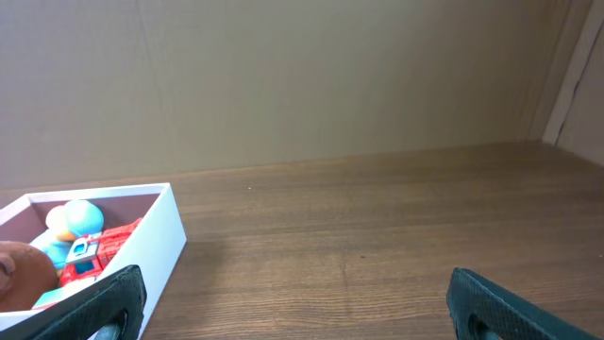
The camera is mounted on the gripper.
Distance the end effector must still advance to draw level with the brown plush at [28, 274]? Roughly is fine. Around 14 cm forward.
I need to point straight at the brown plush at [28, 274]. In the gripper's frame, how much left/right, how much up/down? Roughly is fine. It's 25 cm left and 13 cm down.
